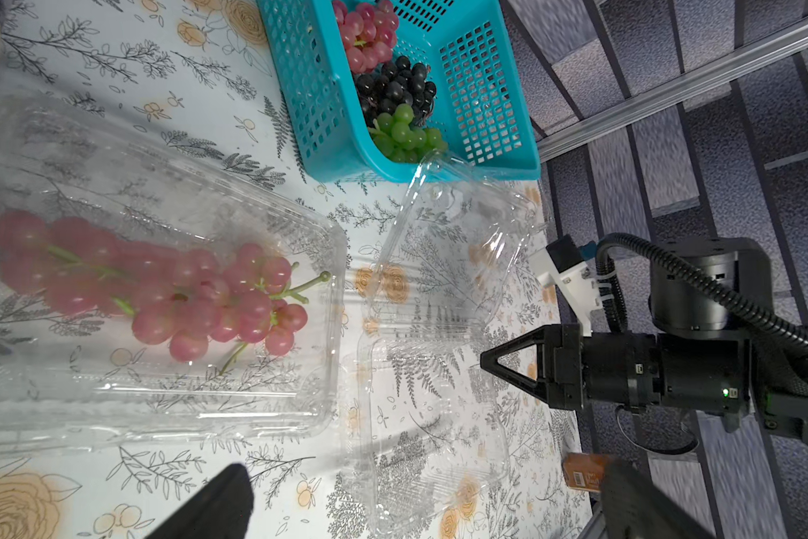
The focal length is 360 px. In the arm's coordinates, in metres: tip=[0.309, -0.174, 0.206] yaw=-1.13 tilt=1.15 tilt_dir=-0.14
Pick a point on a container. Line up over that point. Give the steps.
Container: pixel (18, 377)
Going straight down, the gripper lands at: (168, 454)
Offset right in the picture ≈ -0.070 m
Offset up in the picture ≈ 0.034 m
Picture right, in the arm's axes = (cos(yaw), sin(yaw)) = (cos(-1.13), sin(-1.13)) = (0.427, -0.904)
Picture up, in the arm's axes = (-sin(yaw), cos(yaw)) = (0.904, 0.427)
Move = offset right × picture right + offset up × picture up = -0.070 × (0.427, -0.904) + 0.034 × (0.904, 0.427) = (0.001, 0.078) m
Target = tip + move = (0.309, -0.174) + (0.001, 0.078) = (0.310, -0.096) m
Length of the move = √(0.001² + 0.078²) = 0.078 m
Already lined up (within 0.02 m)? 0.078 ≥ 0.02, so no
